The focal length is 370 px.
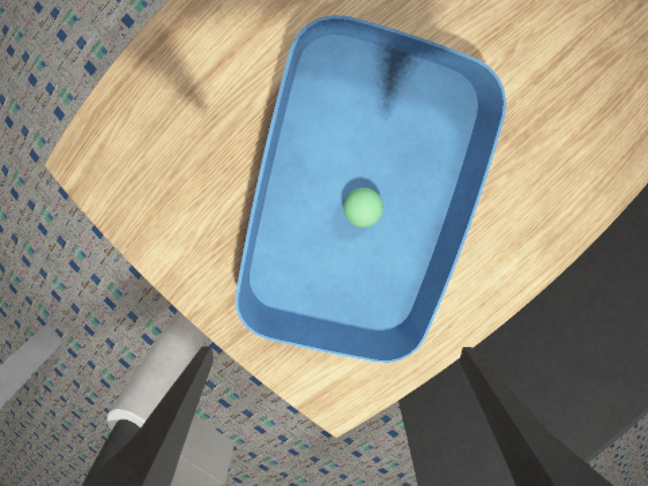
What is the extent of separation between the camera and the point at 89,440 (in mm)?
1722

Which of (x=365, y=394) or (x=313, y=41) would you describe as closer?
(x=313, y=41)

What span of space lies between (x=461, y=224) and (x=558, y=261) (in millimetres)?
185

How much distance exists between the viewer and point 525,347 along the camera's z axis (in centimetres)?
66.1

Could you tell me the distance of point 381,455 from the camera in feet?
5.505

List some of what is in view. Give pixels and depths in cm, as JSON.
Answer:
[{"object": "bin", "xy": [388, 143], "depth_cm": 36.1}, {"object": "ball", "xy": [362, 207], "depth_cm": 34.3}]

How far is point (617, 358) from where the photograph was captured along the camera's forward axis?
468 mm

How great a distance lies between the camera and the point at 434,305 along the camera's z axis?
360 mm

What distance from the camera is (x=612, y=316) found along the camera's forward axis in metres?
0.534

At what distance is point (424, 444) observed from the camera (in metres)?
0.662

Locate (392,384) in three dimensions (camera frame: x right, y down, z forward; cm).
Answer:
(9.2, 19.0, 46.3)

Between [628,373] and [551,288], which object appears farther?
[551,288]

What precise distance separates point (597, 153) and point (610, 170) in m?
0.035

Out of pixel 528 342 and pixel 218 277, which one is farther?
pixel 528 342

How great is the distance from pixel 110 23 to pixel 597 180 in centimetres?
151.2

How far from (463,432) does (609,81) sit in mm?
647

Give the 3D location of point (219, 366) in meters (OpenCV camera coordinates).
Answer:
(-0.454, 0.536, 1.486)

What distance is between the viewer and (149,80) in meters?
0.340
